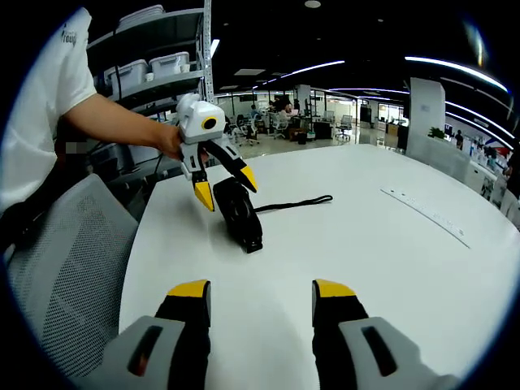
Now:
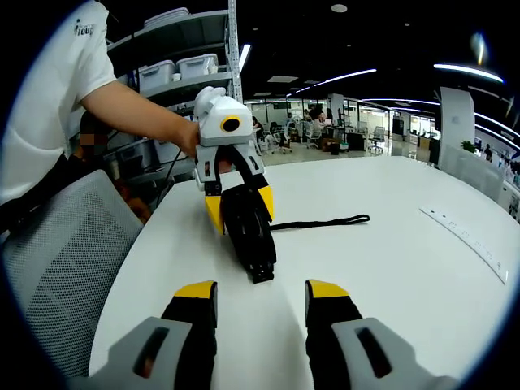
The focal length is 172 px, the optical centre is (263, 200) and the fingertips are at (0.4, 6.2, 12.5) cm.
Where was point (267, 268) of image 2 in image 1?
[257, 240]
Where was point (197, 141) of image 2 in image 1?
[179, 141]
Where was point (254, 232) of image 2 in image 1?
[243, 213]
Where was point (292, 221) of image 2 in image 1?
[268, 204]
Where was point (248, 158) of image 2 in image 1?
[225, 147]
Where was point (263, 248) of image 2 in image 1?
[251, 225]
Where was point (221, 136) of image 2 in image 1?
[202, 133]
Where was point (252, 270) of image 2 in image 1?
[245, 243]
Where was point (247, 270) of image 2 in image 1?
[241, 245]
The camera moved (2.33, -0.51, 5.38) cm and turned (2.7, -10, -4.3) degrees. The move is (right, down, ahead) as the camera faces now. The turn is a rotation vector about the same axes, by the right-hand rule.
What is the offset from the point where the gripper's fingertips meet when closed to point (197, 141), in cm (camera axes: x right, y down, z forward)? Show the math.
Same point in image 1: (179, 141)
Lens distortion: too large to triangulate
Estimated depth: about 26.3 cm
Right of the camera: about -11.1 cm
Down from the camera: about -9.9 cm
From the fingertips = (right, down, depth) - fingertips = (-11.1, -9.9, 26.3) - (0.4, 6.2, 12.5) = (-11.5, -16.1, 13.8) cm
Between the fingers? no
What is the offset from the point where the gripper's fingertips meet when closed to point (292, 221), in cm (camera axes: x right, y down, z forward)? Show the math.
Same point in image 1: (268, 204)
Lens distortion: small
With the camera's turn undone = (268, 204) rotated by (-2.7, 10, 4.3) degrees = (298, 214)
Shift in y = 214 - 221 = -7 px, too small to triangulate
Estimated depth: about 28.2 cm
Right of the camera = (x - centre x) * depth / focal length = (292 - 263) * 28.2 / 172 = 4.8 cm
Down from the camera = (y - centre y) * depth / focal length = (221 - 200) * 28.2 / 172 = 3.4 cm
From the fingertips = (right, down, depth) - fingertips = (4.8, 3.4, 28.2) - (0.4, 6.2, 12.5) = (4.4, -2.8, 15.7) cm
Between the fingers? no
